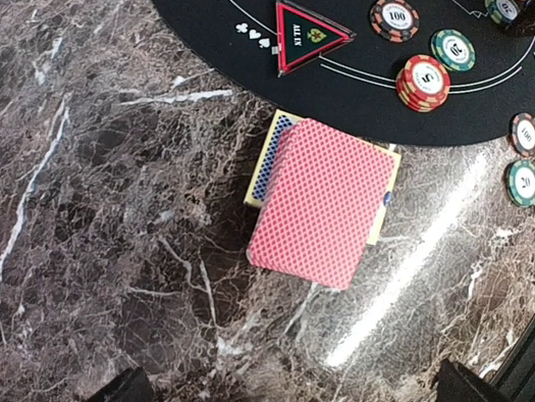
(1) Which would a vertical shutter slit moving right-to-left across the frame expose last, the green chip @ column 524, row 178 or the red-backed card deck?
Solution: the red-backed card deck
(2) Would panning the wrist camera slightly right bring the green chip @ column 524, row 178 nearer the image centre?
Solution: yes
